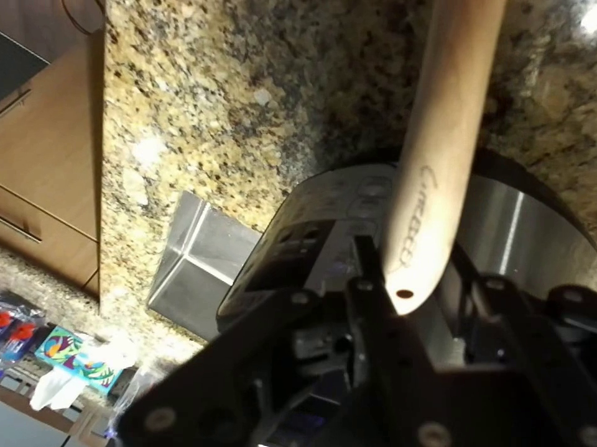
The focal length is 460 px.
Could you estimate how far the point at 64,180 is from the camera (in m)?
1.219

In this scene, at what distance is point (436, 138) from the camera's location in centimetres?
14.2

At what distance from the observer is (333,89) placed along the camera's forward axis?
1.021 ft

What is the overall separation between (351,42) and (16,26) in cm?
198.4

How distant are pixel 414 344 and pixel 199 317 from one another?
91.4 cm

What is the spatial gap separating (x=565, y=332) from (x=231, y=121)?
31.4cm

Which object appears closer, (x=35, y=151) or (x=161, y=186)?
(x=161, y=186)

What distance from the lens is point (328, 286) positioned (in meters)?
0.214

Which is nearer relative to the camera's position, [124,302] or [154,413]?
[154,413]

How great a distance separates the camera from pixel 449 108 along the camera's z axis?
0.462 ft

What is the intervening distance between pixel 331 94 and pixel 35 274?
3.352 feet

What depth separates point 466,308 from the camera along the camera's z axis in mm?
132

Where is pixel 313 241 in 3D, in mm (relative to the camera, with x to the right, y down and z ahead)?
(8, 9, 242)

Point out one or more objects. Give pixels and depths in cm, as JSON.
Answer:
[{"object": "spatula handle", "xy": [446, 136], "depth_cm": 14.1}, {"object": "steel electric cooker", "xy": [515, 217], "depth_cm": 24.4}]

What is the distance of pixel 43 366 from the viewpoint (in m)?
1.389

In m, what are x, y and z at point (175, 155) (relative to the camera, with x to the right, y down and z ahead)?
(-0.119, -0.066, 0.452)

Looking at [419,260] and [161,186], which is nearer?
[419,260]

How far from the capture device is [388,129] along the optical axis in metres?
0.317
